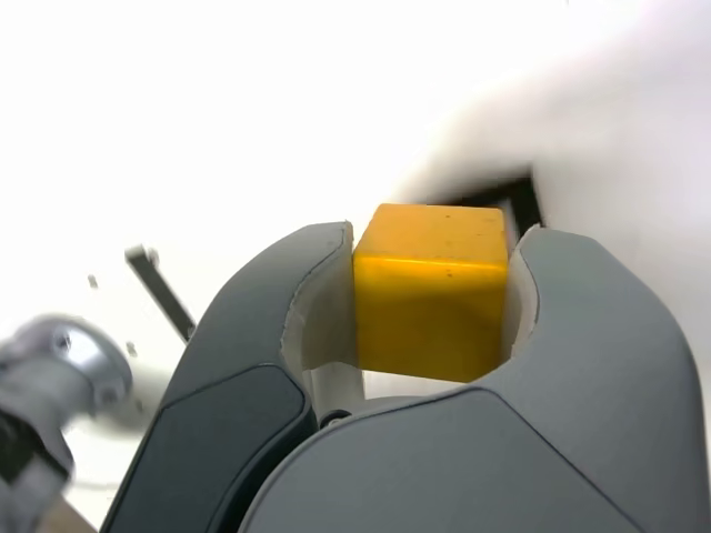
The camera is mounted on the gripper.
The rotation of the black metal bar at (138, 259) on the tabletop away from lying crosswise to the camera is 65 deg.
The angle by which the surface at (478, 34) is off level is 0 deg.
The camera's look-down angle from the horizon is 61 deg.
